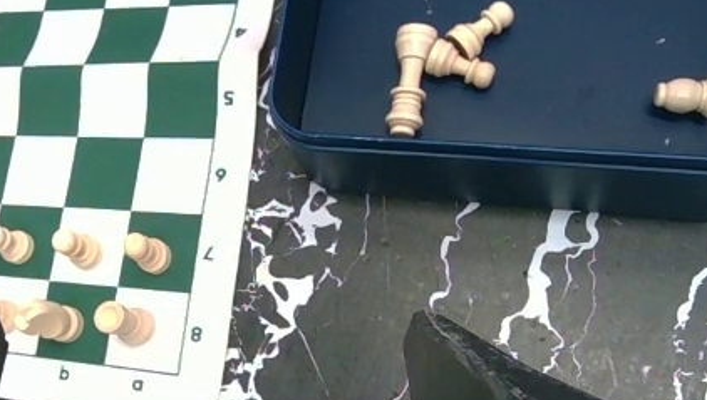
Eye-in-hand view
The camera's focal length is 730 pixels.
the spot at pixel [24, 369] → the blue tray at [531, 184] length ... 23.8 cm
Euclidean the spot at pixel [505, 323]–the spot at pixel [649, 134] ... 9.4 cm
depth of the spot at pixel [649, 134] ... 31.0 cm
direct distance the spot at pixel [674, 317]–the spot at pixel [612, 287] ... 2.4 cm
the spot at pixel [665, 233] z-depth ... 30.0 cm
range to the blue tray at [531, 184] ... 28.5 cm
estimated depth of the spot at pixel [505, 323] ... 29.8 cm
how much farther the spot at pixel [144, 151] is than the spot at pixel [674, 317] ... 5.2 cm
